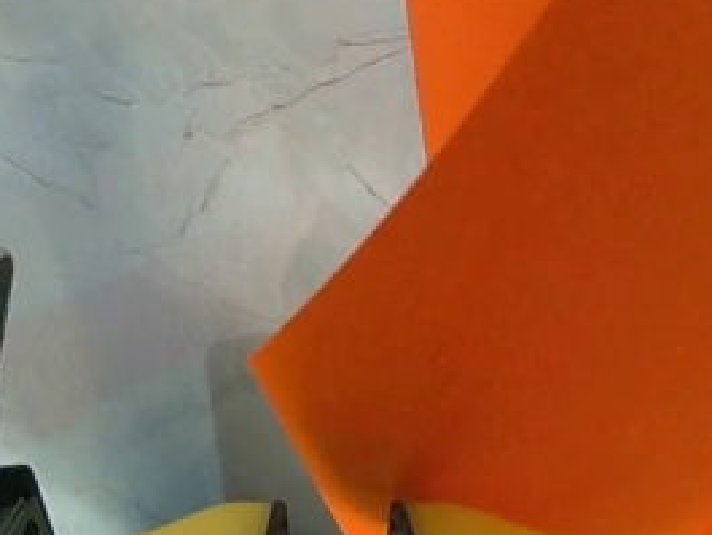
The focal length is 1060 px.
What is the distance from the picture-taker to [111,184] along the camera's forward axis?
0.185m

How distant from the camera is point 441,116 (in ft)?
0.402

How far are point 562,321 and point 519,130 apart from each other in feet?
0.054

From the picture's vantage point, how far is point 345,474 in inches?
3.72

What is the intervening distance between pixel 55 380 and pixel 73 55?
81 mm

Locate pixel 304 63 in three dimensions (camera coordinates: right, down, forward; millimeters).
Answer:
(-7, -28, 140)

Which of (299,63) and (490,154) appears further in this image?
(299,63)

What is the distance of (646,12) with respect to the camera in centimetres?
7.9

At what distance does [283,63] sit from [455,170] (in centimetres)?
6.3

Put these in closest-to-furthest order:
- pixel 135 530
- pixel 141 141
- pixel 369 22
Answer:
pixel 369 22, pixel 141 141, pixel 135 530

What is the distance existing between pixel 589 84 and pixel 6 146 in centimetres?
15.3

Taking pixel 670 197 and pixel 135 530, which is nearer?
pixel 670 197

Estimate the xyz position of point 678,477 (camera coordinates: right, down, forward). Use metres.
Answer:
(0.028, 0.018, 0.096)

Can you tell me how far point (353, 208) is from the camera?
144mm

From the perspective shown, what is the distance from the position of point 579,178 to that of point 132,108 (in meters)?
0.105

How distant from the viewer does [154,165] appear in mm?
174

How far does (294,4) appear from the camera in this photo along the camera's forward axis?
5.41 inches

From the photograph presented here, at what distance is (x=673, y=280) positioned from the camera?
0.290 feet

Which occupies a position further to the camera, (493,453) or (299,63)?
(299,63)

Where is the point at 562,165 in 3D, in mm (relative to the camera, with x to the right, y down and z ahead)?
(17, -8, 85)

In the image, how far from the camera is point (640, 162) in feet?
0.276

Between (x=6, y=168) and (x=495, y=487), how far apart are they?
148 millimetres

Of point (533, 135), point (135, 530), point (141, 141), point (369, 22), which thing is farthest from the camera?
point (135, 530)
